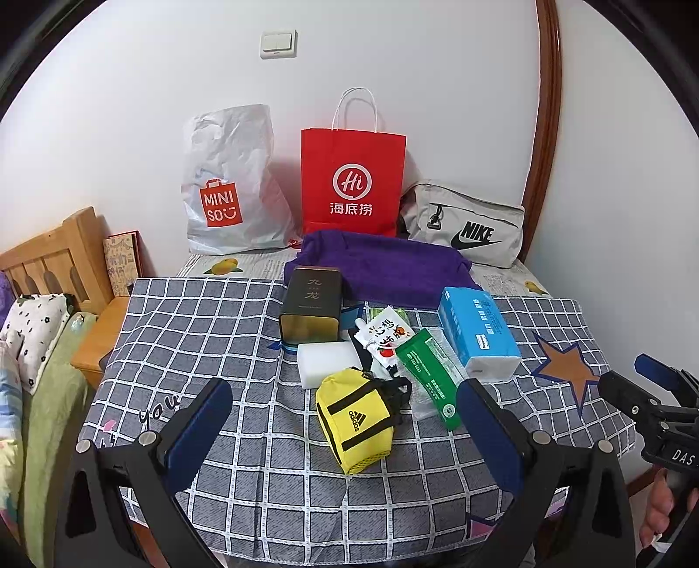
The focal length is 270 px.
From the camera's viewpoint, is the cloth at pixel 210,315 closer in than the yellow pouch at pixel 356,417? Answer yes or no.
no
